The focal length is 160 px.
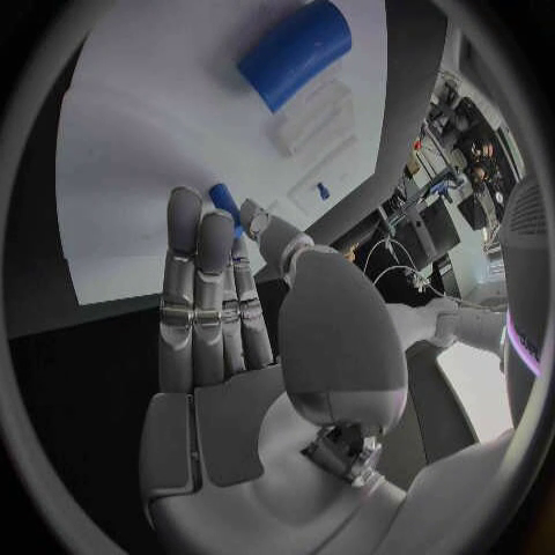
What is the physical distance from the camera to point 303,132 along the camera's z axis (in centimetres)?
12.4

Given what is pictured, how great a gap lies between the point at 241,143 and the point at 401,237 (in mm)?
1383

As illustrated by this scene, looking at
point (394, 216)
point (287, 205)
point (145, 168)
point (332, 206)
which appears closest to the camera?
point (145, 168)

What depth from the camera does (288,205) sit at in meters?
0.223

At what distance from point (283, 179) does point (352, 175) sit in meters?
0.151

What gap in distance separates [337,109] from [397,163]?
1.050ft

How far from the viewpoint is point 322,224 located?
41.1 cm

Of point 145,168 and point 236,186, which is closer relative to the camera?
point 145,168

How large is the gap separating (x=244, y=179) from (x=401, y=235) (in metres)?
1.364

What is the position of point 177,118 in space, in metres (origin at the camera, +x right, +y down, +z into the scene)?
(-0.060, -0.079, 0.067)

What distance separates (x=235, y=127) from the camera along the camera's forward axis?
95mm

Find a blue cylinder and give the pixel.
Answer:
(295,52)

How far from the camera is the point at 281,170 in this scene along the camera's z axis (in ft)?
0.521

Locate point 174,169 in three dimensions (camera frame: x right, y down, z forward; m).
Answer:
(-0.075, -0.065, 0.093)

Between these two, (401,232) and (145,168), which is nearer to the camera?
(145,168)

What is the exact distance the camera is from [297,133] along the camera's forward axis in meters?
0.123

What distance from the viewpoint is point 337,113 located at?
0.116 m

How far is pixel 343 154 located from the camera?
0.173 m
